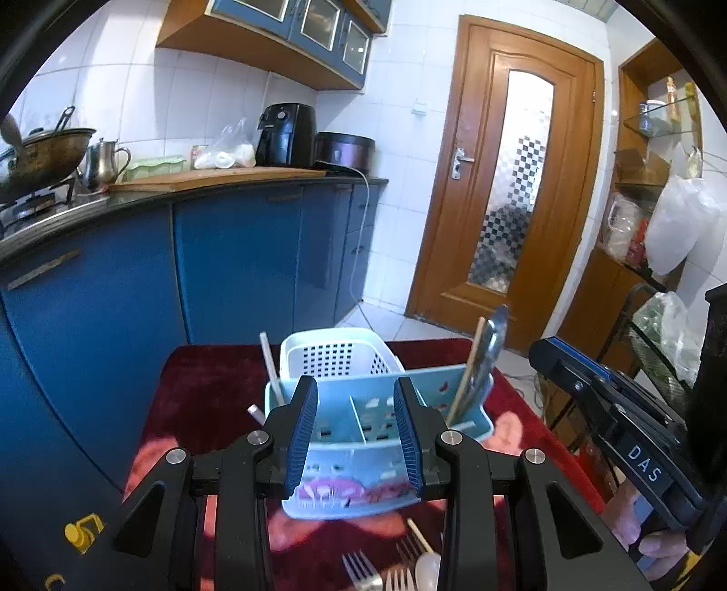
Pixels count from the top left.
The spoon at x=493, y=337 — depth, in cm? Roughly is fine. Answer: 23 cm
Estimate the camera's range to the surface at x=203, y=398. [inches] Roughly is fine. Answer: 13 in
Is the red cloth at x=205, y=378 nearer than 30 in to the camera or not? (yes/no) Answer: yes
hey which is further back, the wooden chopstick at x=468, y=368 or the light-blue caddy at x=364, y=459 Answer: the wooden chopstick
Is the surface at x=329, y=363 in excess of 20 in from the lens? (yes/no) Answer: no
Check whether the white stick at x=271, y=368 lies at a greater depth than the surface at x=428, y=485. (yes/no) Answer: yes
